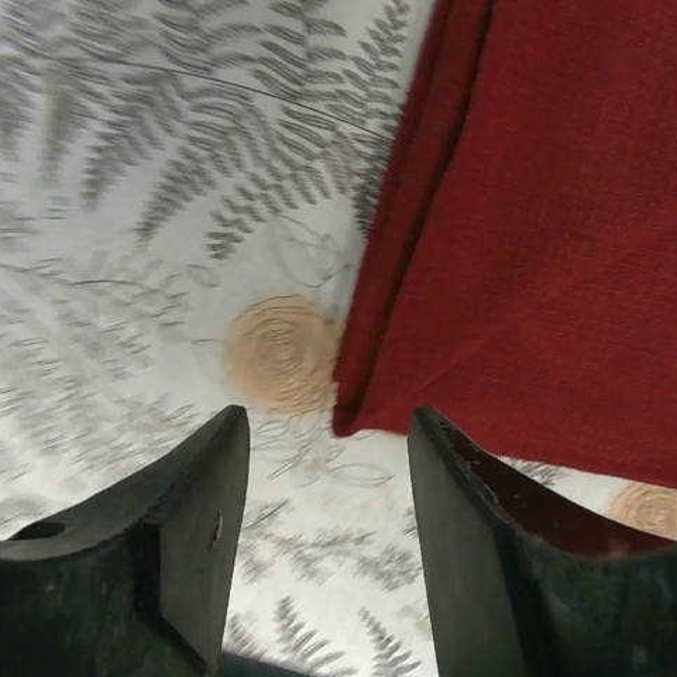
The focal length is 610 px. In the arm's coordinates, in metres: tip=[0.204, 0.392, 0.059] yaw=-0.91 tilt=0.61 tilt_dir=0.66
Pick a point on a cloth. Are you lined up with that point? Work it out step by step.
Cloth: pixel (639, 292)
Where the gripper would land if it went straight down: (330, 364)
Offset right in the picture ≈ 0.097 m
Offset up in the picture ≈ 0.022 m
Picture right, in the arm's axes = (cos(yaw), sin(yaw)) = (cos(-0.91), sin(-0.91)) = (0.614, -0.790)
Picture up, in the arm's axes = (-sin(yaw), cos(yaw)) = (0.790, 0.614)
Move = offset right · picture right + offset up · picture up = 0.097 · (0.614, -0.790) + 0.022 · (0.790, 0.614) = (0.077, -0.063) m
Target = tip + move = (0.204, 0.392) + (0.077, -0.063) = (0.281, 0.329) m
Distance to move = √(0.077² + (-0.063)²) = 0.099 m
Lined up (within 0.02 m)? 0.099 ≥ 0.02, so no
